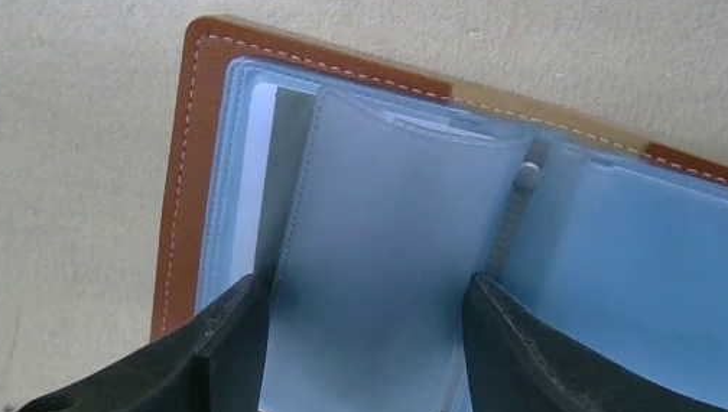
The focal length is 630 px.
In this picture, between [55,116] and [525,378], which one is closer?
[525,378]

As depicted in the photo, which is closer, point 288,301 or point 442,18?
point 442,18

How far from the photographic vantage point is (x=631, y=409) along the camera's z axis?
0.070 metres

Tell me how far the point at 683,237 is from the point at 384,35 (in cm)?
8.0

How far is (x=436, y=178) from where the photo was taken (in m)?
0.138

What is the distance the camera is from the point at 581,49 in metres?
0.131

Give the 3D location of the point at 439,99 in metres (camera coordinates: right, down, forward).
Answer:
(0.017, -0.023, 0.139)

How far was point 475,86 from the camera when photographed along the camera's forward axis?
0.450ft

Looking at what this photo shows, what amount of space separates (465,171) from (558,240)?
1.09 inches

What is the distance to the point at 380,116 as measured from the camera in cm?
13.7

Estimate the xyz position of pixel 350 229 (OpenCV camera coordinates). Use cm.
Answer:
(-0.3, 0.5, 14.7)

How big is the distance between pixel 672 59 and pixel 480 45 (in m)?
0.040

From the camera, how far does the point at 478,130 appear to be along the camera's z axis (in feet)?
0.444

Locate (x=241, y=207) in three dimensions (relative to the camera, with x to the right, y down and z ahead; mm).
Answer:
(-30, 0, 154)

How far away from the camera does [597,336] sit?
14.8 centimetres

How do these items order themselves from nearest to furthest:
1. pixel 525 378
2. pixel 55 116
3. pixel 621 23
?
pixel 525 378
pixel 621 23
pixel 55 116

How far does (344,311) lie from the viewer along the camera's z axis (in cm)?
15.6

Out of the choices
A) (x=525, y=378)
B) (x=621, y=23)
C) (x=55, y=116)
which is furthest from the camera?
(x=55, y=116)

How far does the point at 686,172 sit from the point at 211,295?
0.119 metres

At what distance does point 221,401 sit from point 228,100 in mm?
72

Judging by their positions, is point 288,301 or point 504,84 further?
point 288,301

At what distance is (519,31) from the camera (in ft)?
0.433

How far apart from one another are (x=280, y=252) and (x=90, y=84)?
6.0 cm
